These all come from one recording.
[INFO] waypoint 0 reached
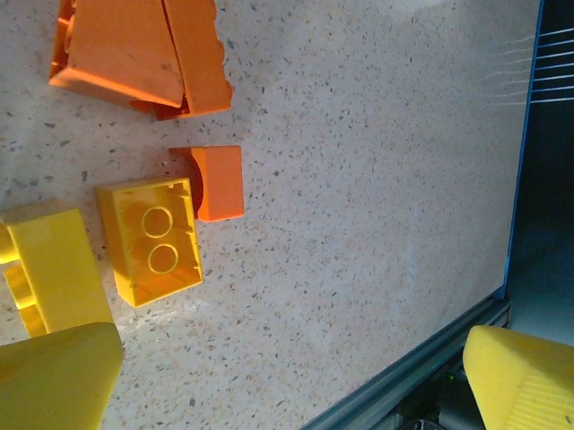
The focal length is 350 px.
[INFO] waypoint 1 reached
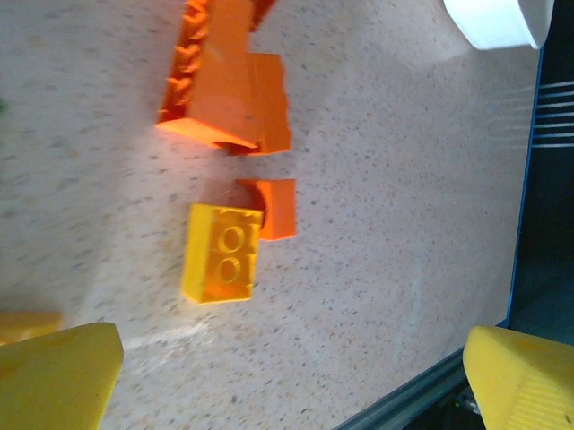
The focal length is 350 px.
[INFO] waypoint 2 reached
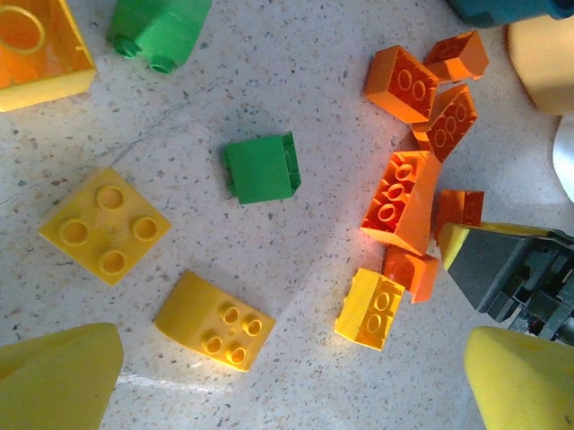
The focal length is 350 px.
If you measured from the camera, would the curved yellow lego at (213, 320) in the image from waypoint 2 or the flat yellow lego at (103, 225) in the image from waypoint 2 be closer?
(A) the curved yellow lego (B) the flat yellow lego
(B) the flat yellow lego

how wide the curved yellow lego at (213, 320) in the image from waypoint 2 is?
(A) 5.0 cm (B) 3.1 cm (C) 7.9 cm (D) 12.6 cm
(B) 3.1 cm

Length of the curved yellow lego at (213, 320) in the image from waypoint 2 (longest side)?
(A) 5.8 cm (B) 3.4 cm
(A) 5.8 cm

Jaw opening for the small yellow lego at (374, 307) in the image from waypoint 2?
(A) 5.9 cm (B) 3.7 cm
(B) 3.7 cm

